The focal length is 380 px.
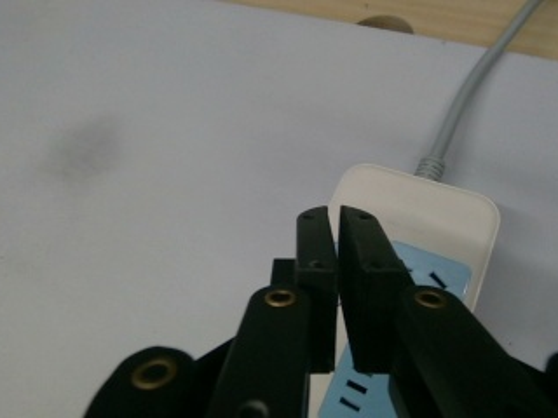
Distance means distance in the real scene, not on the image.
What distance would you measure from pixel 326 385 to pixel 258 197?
0.357 feet

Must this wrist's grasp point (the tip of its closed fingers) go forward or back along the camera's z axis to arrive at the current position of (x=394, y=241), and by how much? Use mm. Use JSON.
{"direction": "forward", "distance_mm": 44}

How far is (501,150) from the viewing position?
0.625ft

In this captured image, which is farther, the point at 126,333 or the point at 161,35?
the point at 161,35

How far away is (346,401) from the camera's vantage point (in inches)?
5.33

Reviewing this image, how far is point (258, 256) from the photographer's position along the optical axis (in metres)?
0.200

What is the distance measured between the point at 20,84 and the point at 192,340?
281 mm

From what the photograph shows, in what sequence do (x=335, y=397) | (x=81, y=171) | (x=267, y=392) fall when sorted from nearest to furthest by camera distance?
1. (x=267, y=392)
2. (x=335, y=397)
3. (x=81, y=171)

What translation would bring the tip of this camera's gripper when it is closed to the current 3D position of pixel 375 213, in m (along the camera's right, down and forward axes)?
(0.029, -0.005, 0.052)

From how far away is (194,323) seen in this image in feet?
0.637

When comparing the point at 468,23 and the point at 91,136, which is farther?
the point at 91,136

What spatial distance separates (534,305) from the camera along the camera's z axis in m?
0.158

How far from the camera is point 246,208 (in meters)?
0.215

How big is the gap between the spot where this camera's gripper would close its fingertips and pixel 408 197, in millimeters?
68

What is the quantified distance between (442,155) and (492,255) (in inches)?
2.09

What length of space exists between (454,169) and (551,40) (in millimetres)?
104

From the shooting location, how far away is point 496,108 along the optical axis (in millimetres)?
201

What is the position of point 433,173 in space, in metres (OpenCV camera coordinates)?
(0.073, -0.017, 0.175)

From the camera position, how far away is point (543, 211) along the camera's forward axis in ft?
0.567

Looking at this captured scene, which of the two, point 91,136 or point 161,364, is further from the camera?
point 91,136

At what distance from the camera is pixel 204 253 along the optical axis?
0.210 meters

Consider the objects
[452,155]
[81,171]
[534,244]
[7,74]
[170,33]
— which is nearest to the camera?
[534,244]

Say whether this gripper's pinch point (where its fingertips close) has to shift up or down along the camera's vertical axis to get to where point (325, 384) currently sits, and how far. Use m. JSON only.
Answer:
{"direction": "down", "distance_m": 0.059}

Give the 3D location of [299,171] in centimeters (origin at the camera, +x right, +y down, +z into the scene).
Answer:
(1.2, -2.1, 21.6)

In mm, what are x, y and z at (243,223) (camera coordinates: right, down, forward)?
(-19, 8, 211)

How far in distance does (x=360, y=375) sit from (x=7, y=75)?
1.239 feet

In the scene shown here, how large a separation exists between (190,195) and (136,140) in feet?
0.218
